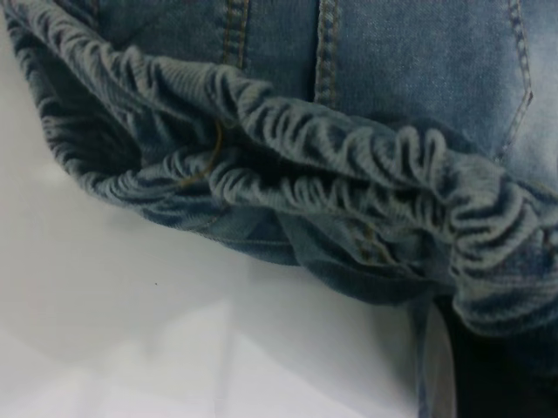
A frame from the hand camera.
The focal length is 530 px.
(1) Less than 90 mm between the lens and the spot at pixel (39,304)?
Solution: Nope
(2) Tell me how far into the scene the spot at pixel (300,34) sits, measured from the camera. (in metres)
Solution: About 0.157 m
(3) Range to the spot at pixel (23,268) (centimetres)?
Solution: About 16.6 cm
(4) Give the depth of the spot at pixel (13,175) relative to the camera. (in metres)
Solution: About 0.163 m
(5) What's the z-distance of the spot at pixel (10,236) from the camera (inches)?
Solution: About 6.4 in
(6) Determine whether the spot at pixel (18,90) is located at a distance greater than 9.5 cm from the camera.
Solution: Yep
